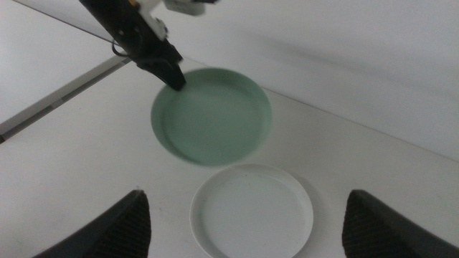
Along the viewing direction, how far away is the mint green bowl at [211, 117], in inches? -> Close to 20.1 in.
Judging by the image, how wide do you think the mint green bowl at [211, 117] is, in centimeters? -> I'd put it at 18.3 cm.
